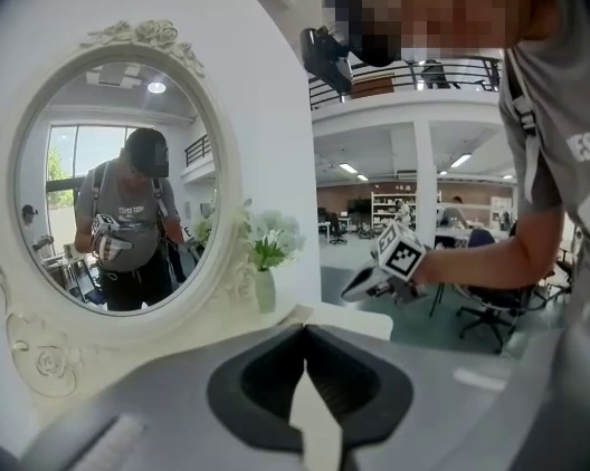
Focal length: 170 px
(1) Not the pixel distance, the real one: how far is point (x=443, y=252) from point (x=178, y=294)? Roughly is fine.
Solution: Approx. 2 ft
(2) Check which of point (x=402, y=193) and point (x=443, y=252) is farther from the camera.
Solution: Point (x=402, y=193)
(3) How far is point (x=178, y=294) from where the picture was taken? Roughly is fine.
Solution: Approx. 1 ft
(4) Which would the camera see as farther away: point (x=446, y=241) or point (x=310, y=132)?
Solution: Point (x=446, y=241)
(5) If you measured from the camera, would point (x=376, y=218) or point (x=344, y=106) be closer?
Solution: Point (x=344, y=106)
(6) Please compute the straight-line distance between point (x=344, y=106) and point (x=376, y=218). Roughly is fine.
Solution: Approx. 10 ft
